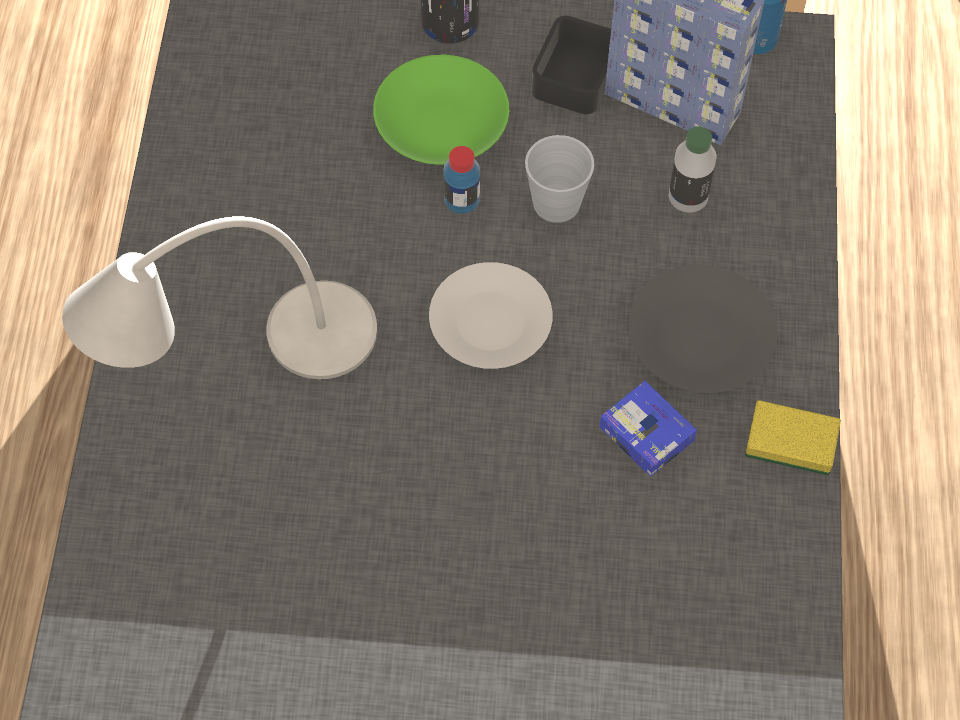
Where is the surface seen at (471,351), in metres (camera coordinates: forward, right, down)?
(2.173, -0.010, -0.010)

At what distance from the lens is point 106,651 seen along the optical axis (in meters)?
2.001

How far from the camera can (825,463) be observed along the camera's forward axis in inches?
82.20

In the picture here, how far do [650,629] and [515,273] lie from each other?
463 millimetres

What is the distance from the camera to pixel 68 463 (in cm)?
282.1

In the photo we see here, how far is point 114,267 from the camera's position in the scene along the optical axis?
74.45 inches

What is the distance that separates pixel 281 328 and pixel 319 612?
0.350m

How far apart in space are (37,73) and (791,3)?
4.178 feet

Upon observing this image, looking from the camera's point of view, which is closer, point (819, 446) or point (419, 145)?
point (819, 446)

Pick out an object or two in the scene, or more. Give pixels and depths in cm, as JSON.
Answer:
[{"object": "bottle", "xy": [693, 171], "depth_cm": 220.6}]

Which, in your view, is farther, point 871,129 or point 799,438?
point 871,129

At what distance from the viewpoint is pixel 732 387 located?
2.139 meters

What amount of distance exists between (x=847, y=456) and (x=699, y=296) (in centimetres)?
72.2

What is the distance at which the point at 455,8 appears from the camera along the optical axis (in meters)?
2.339

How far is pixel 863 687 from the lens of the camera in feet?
8.717

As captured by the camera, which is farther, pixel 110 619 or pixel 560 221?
pixel 560 221

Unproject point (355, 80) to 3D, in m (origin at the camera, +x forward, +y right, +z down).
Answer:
(2.376, -0.158, -0.355)

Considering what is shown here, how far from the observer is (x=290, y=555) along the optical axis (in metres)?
2.056
